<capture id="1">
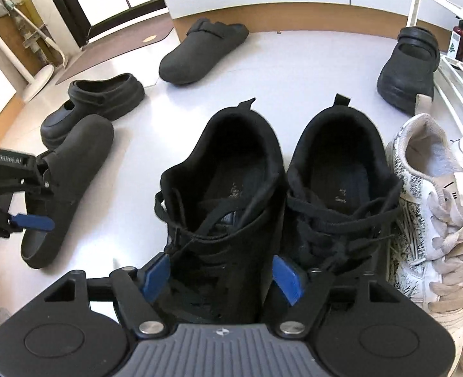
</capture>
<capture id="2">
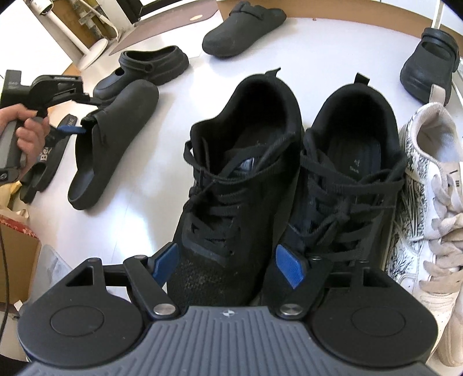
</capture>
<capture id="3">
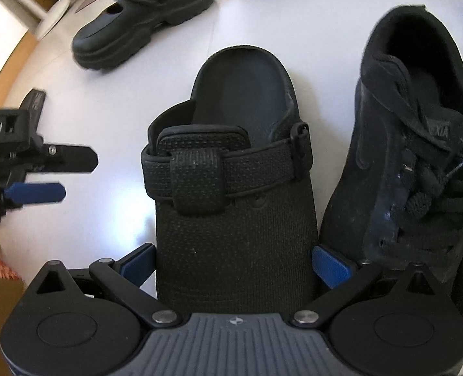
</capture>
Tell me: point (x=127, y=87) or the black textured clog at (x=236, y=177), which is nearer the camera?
The black textured clog at (x=236, y=177) is closer.
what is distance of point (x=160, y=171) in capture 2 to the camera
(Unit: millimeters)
Point (x=160, y=171) in capture 2 sits about 325 millimetres away.
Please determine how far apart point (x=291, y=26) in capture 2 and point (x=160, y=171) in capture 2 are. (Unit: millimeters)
Roughly 514 millimetres.
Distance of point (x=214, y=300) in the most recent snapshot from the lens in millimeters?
108 millimetres, roughly.
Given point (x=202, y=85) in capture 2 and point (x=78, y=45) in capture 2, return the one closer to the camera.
Point (x=202, y=85) in capture 2.
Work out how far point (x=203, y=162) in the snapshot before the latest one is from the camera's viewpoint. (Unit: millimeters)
189 millimetres.
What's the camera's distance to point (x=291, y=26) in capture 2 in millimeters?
Depth: 427 millimetres.
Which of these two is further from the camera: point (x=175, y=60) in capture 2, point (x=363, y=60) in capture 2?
Farther: point (x=175, y=60) in capture 2
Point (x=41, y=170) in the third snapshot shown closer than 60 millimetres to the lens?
No
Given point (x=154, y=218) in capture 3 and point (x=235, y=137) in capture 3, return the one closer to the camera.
Point (x=235, y=137) in capture 3 sits closer.
